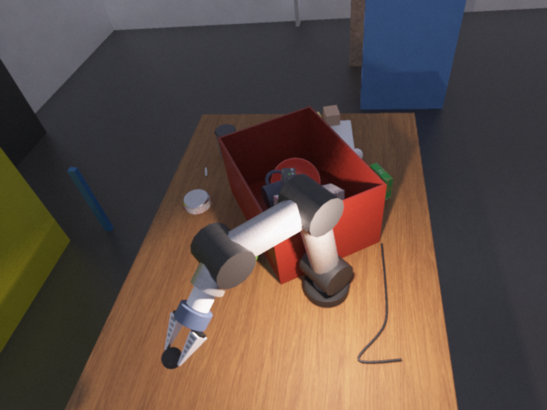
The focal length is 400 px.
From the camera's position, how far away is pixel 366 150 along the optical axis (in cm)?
139.6

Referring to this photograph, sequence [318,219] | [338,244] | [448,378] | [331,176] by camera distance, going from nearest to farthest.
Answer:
[318,219] → [448,378] → [338,244] → [331,176]

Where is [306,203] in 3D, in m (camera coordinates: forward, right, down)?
(0.736, 0.060, -0.002)

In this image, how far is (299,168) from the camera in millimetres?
1247

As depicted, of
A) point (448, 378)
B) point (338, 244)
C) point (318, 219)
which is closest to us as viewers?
point (318, 219)

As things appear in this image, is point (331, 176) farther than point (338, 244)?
Yes

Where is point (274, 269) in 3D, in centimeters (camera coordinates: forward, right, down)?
(107.0, 0.3, 17.1)

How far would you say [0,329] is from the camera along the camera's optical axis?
184.1 centimetres

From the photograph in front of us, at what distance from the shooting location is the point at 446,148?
8.122ft

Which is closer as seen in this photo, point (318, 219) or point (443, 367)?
point (318, 219)

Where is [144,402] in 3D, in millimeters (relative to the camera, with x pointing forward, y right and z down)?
(892, -284, 435)

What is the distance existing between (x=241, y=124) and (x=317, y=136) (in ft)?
1.441

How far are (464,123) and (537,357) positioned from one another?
155.0cm

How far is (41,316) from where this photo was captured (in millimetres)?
1963

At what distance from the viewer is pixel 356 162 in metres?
1.058

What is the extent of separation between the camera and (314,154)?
1.329 meters

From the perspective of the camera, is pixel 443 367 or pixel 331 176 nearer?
pixel 443 367

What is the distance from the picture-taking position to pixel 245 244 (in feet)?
2.421

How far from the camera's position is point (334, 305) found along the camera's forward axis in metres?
0.991

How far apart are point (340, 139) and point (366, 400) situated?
63.9 cm

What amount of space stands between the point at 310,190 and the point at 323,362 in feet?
1.364

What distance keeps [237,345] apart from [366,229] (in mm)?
434

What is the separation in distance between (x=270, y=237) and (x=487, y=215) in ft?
5.708
